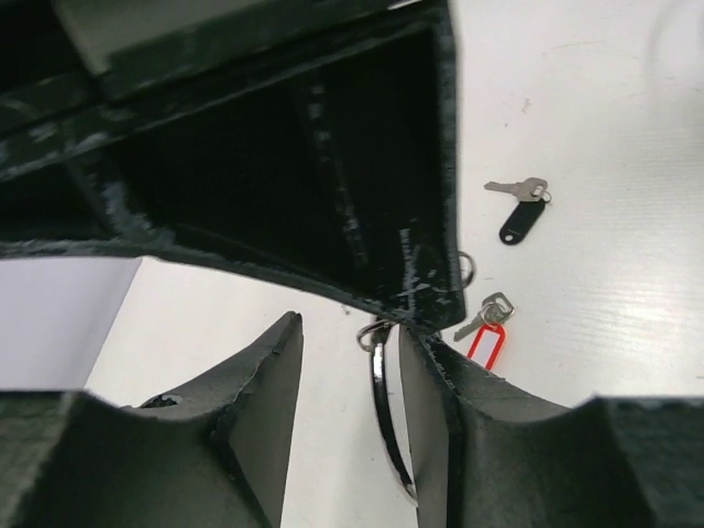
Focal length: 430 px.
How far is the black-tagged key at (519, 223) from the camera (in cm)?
34.7
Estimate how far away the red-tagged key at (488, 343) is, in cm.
30.7
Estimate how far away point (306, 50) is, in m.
0.061
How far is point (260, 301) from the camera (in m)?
0.483
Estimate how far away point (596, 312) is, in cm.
30.0
